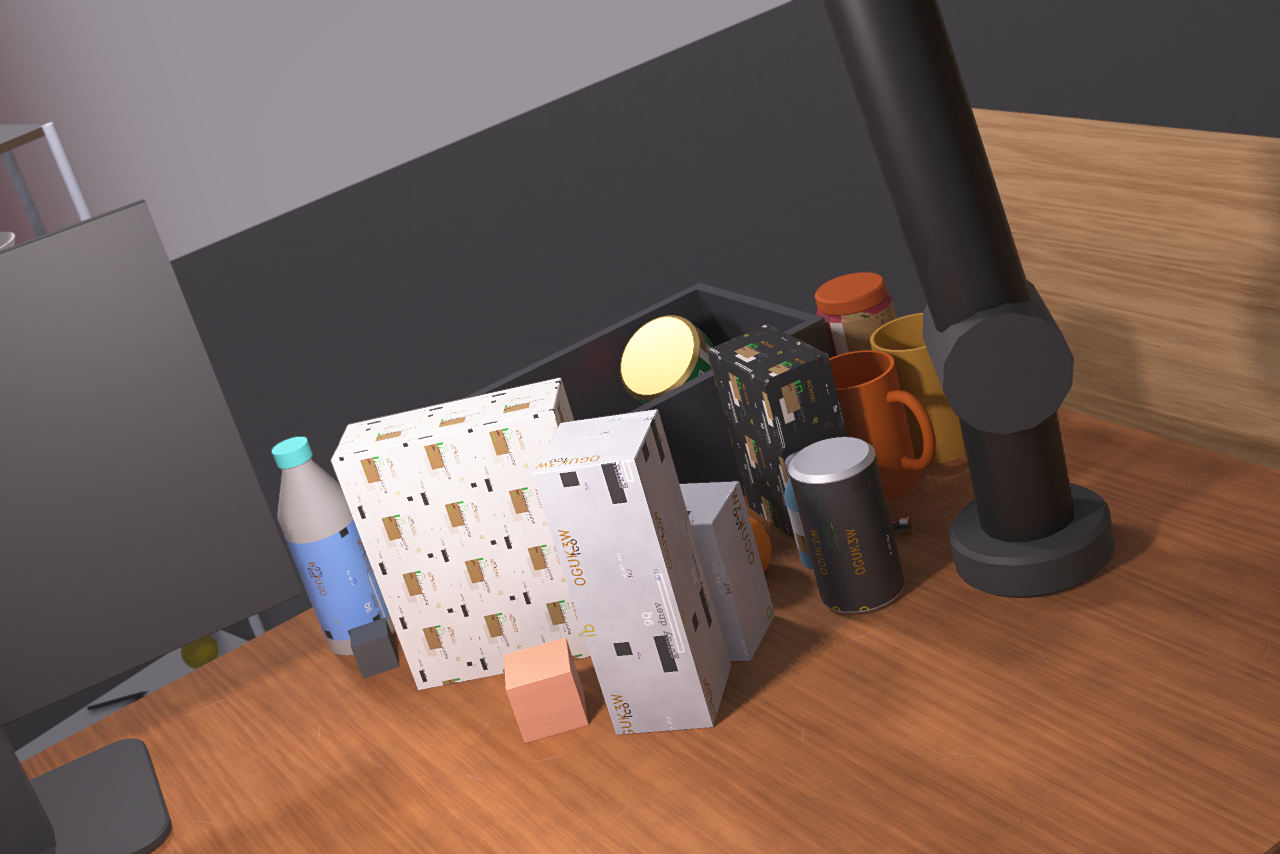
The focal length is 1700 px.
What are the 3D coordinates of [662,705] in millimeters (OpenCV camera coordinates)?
(16, 198, 1207)

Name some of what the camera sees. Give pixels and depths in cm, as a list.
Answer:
- can (847,525): 125.2 cm

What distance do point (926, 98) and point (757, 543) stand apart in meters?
0.398

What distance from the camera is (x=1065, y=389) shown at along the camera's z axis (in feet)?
3.882

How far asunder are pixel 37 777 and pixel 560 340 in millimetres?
2821

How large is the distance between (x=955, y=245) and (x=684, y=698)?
368 millimetres

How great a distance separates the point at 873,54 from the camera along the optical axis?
110.5 centimetres

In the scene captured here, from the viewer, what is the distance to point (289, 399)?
13.966ft

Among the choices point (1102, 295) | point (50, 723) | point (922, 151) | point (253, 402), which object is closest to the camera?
point (922, 151)

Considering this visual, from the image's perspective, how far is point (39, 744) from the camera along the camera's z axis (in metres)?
2.979

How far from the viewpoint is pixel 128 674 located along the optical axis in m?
3.159

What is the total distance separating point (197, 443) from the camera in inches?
49.42

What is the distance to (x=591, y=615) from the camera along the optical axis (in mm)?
1183

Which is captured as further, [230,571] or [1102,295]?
[1102,295]

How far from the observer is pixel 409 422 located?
1.295m

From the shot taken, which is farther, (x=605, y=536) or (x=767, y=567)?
(x=767, y=567)

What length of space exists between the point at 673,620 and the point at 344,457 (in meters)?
0.285

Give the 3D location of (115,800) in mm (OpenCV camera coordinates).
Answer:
(-404, 288, 1308)
